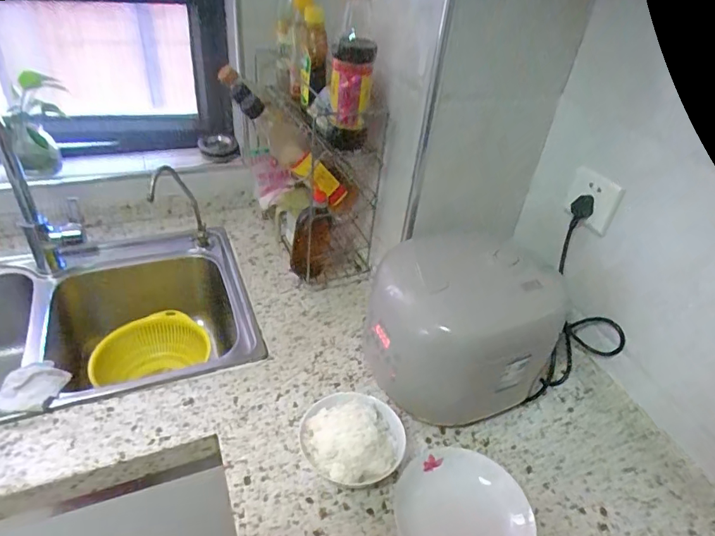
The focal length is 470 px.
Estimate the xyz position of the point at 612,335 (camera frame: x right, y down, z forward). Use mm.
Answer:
(400, 106, 740)

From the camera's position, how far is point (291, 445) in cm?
65.7

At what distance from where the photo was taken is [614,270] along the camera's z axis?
28.62 inches

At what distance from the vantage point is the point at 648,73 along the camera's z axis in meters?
0.617

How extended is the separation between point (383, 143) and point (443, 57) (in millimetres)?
180

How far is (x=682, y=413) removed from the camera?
65.3 centimetres

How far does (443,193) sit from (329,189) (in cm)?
19.4

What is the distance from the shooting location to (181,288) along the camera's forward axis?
3.232 feet

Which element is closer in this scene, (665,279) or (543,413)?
(665,279)

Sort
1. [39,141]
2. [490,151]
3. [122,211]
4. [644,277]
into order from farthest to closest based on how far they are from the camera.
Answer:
1. [122,211]
2. [39,141]
3. [490,151]
4. [644,277]

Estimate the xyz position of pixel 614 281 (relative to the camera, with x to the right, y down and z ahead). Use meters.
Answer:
(0.396, 0.021, 0.728)

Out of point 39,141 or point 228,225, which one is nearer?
point 39,141

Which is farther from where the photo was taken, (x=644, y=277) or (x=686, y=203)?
(x=644, y=277)

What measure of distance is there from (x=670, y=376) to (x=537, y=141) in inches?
16.53

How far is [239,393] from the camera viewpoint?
716 mm

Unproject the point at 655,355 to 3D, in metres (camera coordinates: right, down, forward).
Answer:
(0.431, 0.127, 0.682)

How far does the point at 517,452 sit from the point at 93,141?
1059mm

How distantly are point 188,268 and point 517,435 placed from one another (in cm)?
69.6

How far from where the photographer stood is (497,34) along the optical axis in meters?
0.632

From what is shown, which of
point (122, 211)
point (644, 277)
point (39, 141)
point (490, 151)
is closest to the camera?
point (644, 277)

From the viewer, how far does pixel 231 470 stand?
24.49 inches

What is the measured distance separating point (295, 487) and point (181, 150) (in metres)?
0.828

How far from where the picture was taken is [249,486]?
0.608m
